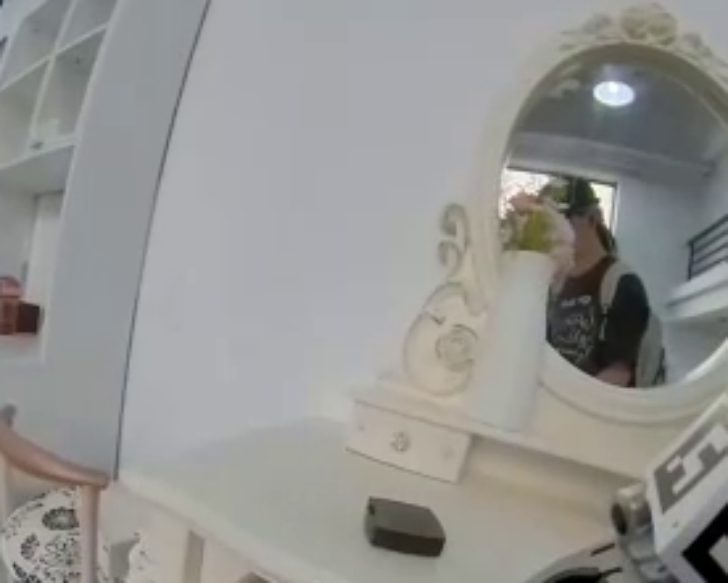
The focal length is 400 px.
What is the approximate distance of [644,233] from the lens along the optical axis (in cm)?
61.8

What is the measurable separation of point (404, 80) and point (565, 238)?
1.494ft

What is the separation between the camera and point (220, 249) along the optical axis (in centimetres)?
88.1

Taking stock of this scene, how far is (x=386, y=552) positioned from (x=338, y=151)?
729 mm

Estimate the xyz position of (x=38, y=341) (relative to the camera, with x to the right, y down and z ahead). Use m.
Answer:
(-0.922, 0.089, 0.916)

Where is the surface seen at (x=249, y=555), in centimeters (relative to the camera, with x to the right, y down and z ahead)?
(-8.5, 19.8, 24.7)

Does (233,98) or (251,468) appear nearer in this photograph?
(251,468)

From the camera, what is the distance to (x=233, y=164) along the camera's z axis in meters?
0.912

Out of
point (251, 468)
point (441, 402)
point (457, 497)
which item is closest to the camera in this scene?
point (251, 468)

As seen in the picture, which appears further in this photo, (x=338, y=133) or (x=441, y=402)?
(x=338, y=133)

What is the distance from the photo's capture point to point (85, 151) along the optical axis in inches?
30.92

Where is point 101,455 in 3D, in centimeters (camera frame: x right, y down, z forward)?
(-69.0, 39.9, 83.9)

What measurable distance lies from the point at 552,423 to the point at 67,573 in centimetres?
85.5

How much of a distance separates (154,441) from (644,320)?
41.91 inches

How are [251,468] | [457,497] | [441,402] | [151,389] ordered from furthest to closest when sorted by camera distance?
[151,389], [441,402], [457,497], [251,468]

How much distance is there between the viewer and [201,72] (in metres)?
1.019

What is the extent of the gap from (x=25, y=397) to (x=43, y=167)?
0.666m

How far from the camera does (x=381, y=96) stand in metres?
0.805

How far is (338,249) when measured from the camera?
2.535 feet

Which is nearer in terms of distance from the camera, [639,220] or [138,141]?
[639,220]

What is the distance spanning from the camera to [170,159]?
0.999 meters

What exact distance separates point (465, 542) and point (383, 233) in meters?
0.541

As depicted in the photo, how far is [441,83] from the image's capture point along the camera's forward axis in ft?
2.503
